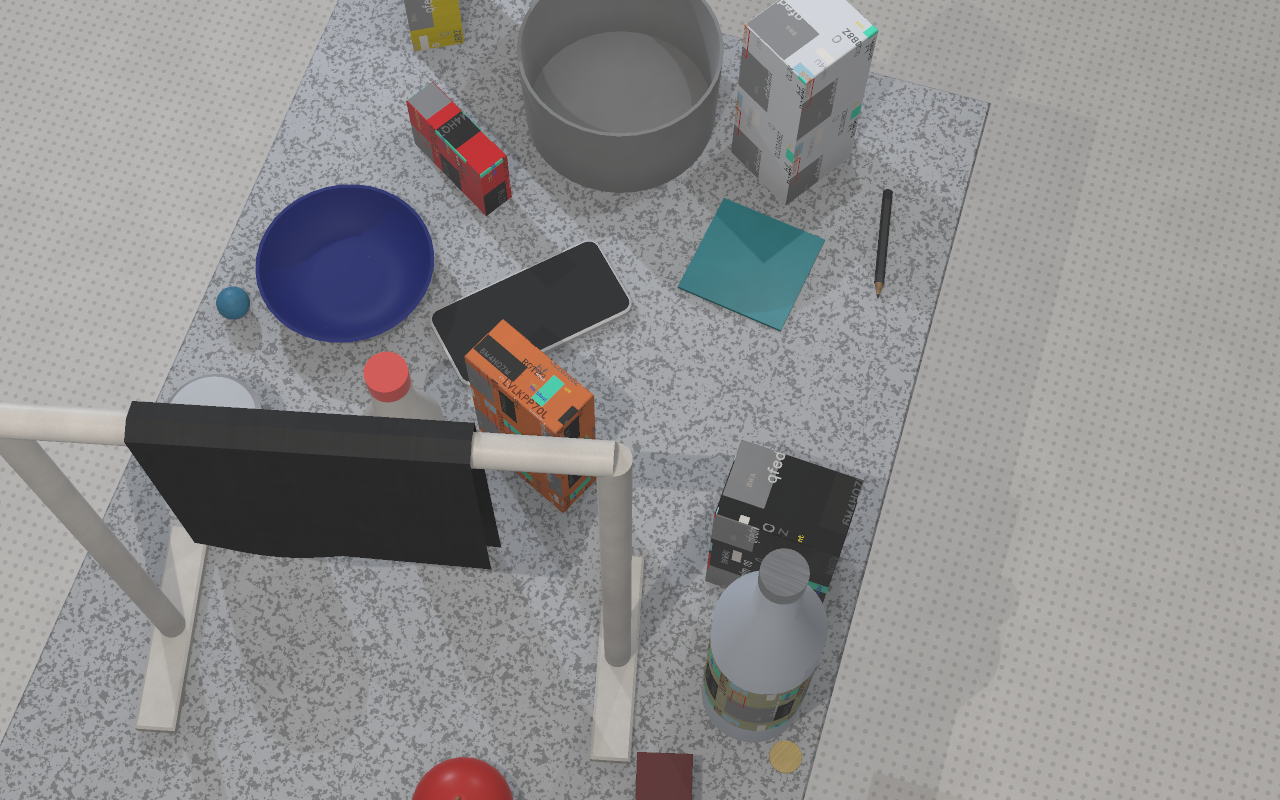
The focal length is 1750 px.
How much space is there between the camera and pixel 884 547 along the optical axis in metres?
2.34

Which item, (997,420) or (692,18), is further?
(997,420)

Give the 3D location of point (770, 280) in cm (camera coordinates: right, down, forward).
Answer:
(10.9, -9.9, 145.9)

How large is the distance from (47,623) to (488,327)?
1134mm

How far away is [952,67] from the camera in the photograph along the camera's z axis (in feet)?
8.66

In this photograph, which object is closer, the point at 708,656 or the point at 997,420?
the point at 708,656

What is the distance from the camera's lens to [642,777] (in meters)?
1.26

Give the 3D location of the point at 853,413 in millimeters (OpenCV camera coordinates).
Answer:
(172, 11, 1416)

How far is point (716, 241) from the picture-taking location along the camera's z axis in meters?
1.47

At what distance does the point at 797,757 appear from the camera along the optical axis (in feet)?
4.28

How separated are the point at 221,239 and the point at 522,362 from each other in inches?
54.63

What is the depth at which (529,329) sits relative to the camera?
4.704ft

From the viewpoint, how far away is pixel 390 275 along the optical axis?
57.37 inches

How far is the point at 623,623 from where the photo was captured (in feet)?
3.98

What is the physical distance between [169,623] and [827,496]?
1.625ft

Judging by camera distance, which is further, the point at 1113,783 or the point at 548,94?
the point at 1113,783

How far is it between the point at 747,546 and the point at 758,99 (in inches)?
14.82

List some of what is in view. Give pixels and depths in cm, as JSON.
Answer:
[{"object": "ball", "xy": [233, 303], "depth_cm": 142.2}, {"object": "coin", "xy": [785, 756], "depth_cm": 130.4}]
